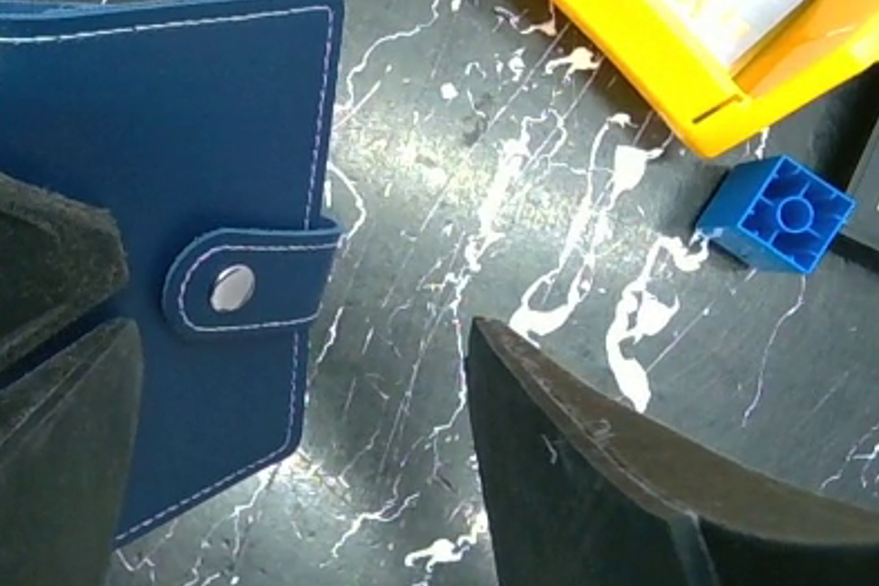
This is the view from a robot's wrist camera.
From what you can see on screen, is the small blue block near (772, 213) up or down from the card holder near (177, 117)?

down

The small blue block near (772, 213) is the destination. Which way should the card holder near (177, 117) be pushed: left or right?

right

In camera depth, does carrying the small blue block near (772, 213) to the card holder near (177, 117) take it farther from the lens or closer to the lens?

closer

